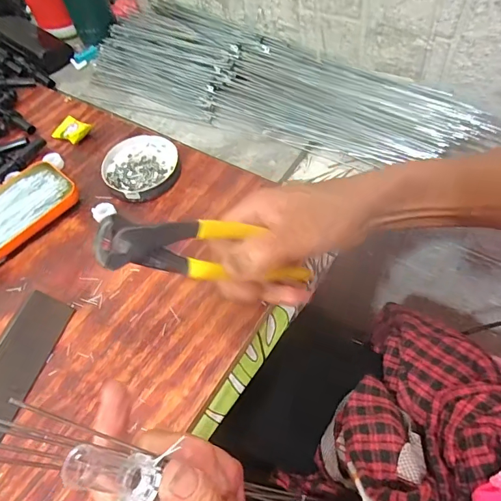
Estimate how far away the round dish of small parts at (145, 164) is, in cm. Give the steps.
Endpoints: (100, 168), (180, 168)
True size: about 8.6 cm
Size in the image = 180 - 100 = 80 px
Focal length: about 420 px
Distance = focal length * true size / size in the image = 420 * 8.6 / 80 = 45.1 cm
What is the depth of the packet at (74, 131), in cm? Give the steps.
Endpoints: (51, 136), (91, 126)
True size: about 4.9 cm
Size in the image = sqrt((91 - 51)^2 + (136 - 126)^2) = 41 px
Distance = focal length * true size / size in the image = 420 * 4.9 / 41 = 50.2 cm
